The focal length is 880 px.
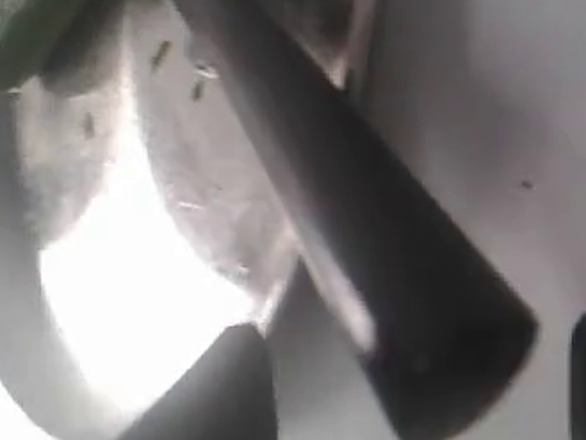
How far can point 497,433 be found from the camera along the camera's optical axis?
0.547 ft

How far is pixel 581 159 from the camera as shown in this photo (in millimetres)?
155

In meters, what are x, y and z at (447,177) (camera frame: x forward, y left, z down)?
(0.181, -0.032, -0.009)

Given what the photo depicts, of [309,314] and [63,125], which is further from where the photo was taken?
[63,125]

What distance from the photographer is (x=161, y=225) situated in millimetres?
258

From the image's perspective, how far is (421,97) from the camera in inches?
7.45

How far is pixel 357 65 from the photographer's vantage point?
7.47 inches

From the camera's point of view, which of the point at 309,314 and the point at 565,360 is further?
the point at 309,314

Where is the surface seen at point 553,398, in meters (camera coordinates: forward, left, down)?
(0.157, -0.047, 0.032)

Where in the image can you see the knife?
(307,179)

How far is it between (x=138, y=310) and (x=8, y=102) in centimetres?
12.6

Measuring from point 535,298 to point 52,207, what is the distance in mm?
205

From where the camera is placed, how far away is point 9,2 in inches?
10.92

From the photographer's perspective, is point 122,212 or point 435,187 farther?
point 122,212

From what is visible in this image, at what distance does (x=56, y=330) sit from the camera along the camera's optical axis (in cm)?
30.8

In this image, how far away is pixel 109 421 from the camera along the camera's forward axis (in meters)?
0.265

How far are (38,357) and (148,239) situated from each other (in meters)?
0.070

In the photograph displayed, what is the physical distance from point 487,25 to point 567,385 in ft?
0.239
